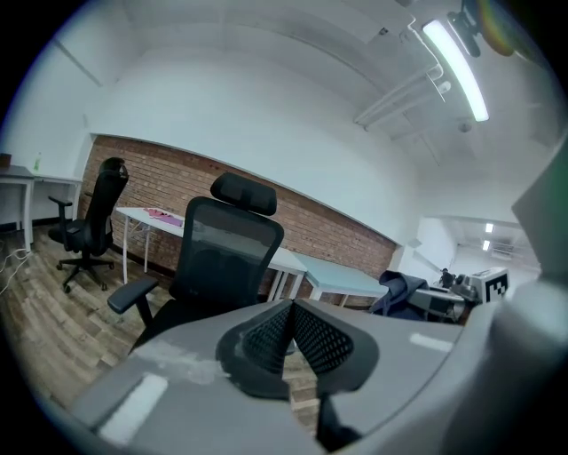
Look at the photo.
> how far between the point at (x=173, y=183) and the chair near (x=212, y=267)
In centimetres, please. Digits only.
123
> In this picture, how far from the camera is the chair near (x=212, y=267), in centimetres? Digits only.
58
> Is the point at (x=173, y=183) further away from the camera than the point at (x=351, y=301)? True or false?
False
